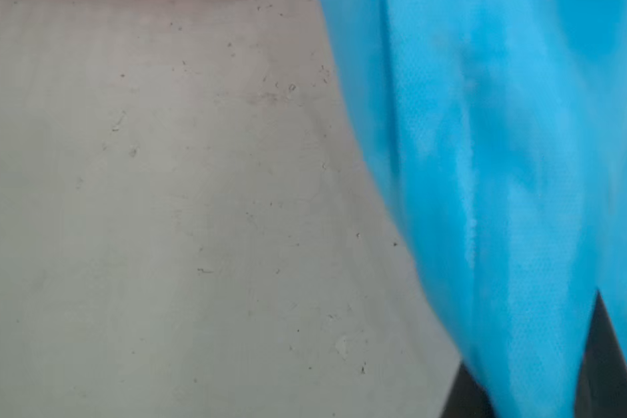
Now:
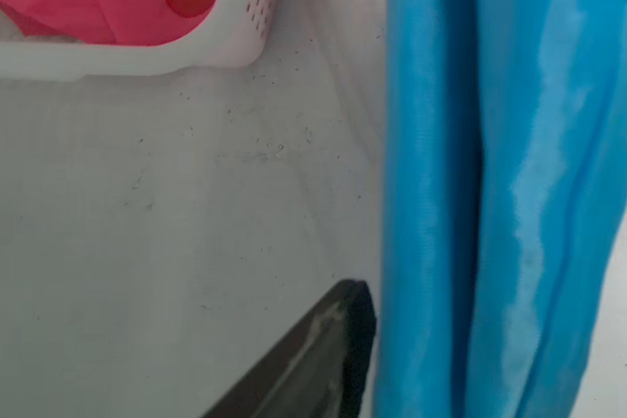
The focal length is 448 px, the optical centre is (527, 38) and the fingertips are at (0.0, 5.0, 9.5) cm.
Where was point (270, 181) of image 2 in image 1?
[280, 125]
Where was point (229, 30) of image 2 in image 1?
out of view
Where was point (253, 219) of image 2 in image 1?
[260, 168]
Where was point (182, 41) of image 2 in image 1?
out of view
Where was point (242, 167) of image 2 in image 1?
[246, 108]
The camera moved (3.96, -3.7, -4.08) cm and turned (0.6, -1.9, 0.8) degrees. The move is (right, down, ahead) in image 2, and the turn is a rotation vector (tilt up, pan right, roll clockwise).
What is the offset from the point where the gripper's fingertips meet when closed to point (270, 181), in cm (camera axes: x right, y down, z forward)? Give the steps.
Match in image 1: (280, 125)
Lens distortion: small, but non-square pixels can throw off triangulation
Depth by eye ~ 28.5 cm
Right of the camera ~ -16.4 cm
Down from the camera ~ 8.5 cm
Offset = (right, down, depth) - fingertips = (-16.4, 8.5, 28.5) - (0.0, 5.0, 9.5) = (-16.4, 3.5, 19.0) cm
Is that point where the fingertips would close? no
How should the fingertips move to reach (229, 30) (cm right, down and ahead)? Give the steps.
Match in image 1: out of view, so can't triangulate
Depth by eye ~ 23.9 cm
Right of the camera = (x - centre x) * depth / focal length = (229 - 527) * 23.9 / 448 = -15.9 cm
Down from the camera = (y - centre y) * depth / focal length = (30 - 38) * 23.9 / 448 = -0.4 cm
Offset = (right, down, depth) - fingertips = (-15.9, -0.4, 23.9) - (0.0, 5.0, 9.5) = (-15.9, -5.4, 14.4) cm
Is that point where the fingertips would close? no
